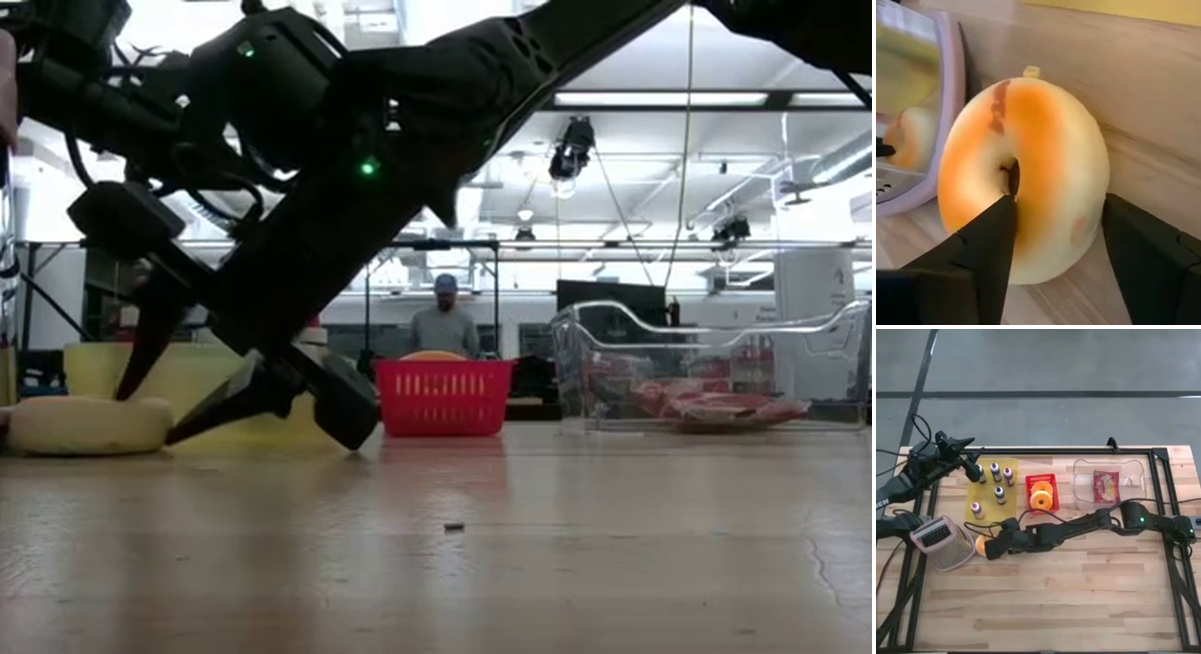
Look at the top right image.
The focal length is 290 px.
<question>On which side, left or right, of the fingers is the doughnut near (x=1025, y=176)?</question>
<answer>left</answer>
